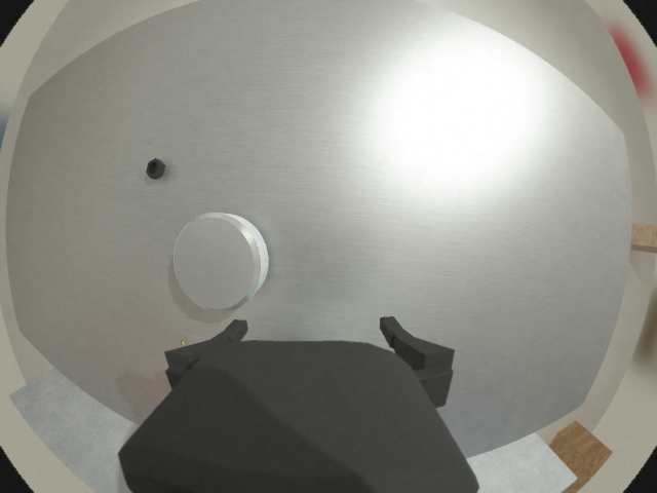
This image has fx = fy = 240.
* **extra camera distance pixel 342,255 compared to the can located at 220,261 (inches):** 1.4
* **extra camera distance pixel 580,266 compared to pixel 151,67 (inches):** 1.2
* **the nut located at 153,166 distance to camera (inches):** 7.9
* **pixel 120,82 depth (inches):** 7.5
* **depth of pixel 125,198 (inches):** 8.1
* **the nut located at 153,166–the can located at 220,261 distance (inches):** 5.7
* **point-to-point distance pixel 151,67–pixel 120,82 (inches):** 2.5
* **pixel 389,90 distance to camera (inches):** 7.9
